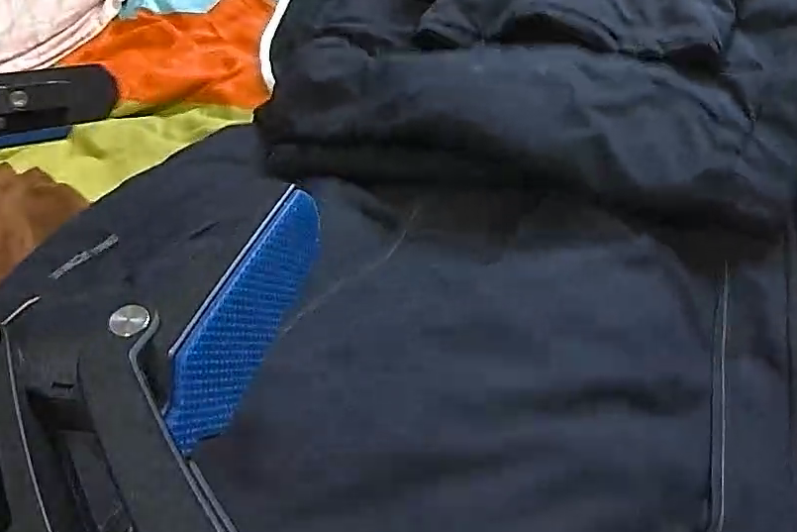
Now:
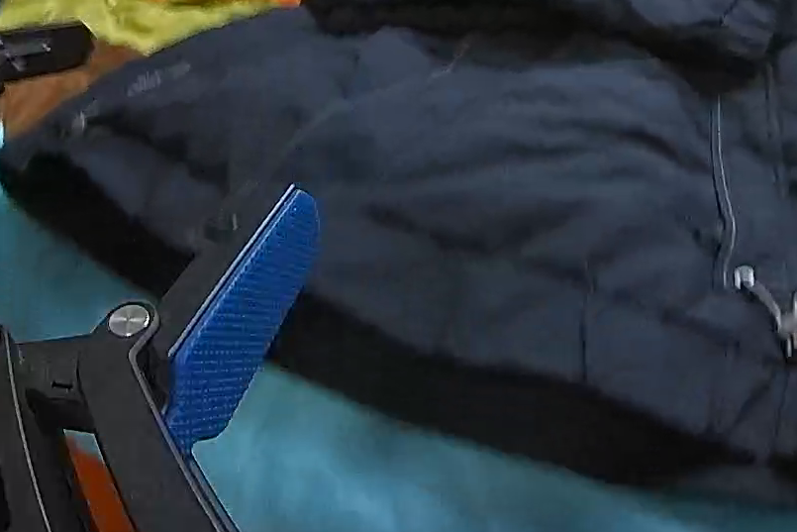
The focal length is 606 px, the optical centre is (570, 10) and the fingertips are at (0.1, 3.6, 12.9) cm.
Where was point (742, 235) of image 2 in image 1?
[733, 516]
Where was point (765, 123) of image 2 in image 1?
[784, 318]
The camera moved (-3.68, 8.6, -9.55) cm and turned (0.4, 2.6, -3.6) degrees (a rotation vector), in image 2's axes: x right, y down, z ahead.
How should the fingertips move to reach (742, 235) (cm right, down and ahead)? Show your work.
In image 1: (733, 516)
Lens distortion: too large to triangulate
Depth ≈ 25.0 cm
Right of the camera ≈ 7.7 cm
Down from the camera ≈ 10.0 cm
From the fingertips = (right, down, depth) − fingertips = (7.7, 10.0, 25.0) − (0.1, 3.6, 12.9) = (7.6, 6.4, 12.1) cm
Between the fingers? no
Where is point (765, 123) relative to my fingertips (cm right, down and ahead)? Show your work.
In image 1: (784, 318)
Lens distortion: too large to triangulate
Depth ≈ 34.8 cm
Right of the camera ≈ 11.8 cm
Down from the camera ≈ 6.8 cm
From the fingertips = (right, down, depth) − fingertips = (11.8, 6.8, 34.8) − (0.1, 3.6, 12.9) = (11.7, 3.2, 21.9) cm
Between the fingers? no
